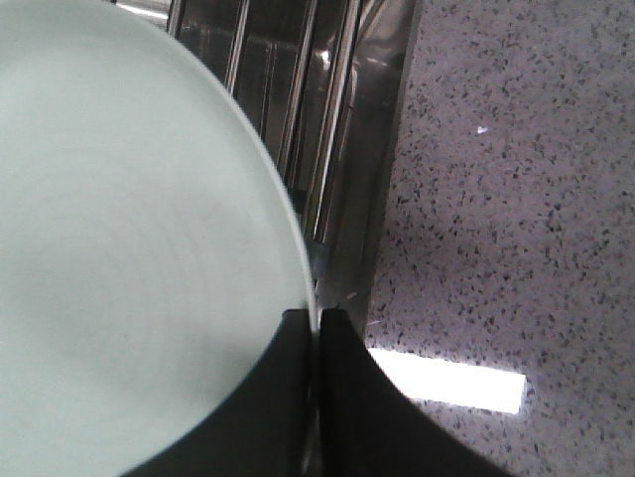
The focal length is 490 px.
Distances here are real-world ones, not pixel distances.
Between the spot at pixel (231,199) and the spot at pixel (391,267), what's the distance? 7.7cm
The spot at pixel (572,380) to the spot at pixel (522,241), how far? 6.1cm
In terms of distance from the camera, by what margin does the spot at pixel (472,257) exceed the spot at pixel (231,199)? 4.6cm
